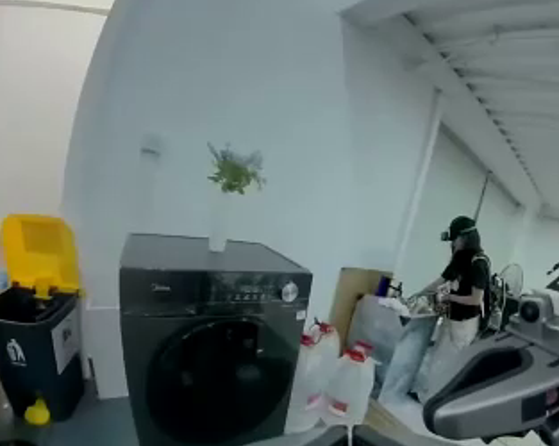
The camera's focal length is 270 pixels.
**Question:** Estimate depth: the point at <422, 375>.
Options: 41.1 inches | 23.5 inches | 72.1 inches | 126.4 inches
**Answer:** 72.1 inches

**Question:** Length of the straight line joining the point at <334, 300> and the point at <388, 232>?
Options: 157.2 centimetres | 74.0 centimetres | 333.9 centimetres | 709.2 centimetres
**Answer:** 74.0 centimetres

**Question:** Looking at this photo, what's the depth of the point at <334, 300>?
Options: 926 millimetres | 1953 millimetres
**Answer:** 1953 millimetres

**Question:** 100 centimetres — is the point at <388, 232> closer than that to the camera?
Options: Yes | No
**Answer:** No

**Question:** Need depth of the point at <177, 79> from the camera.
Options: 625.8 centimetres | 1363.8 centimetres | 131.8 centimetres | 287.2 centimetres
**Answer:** 131.8 centimetres

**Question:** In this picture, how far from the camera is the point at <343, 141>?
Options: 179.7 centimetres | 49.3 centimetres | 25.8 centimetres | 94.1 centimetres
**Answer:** 179.7 centimetres

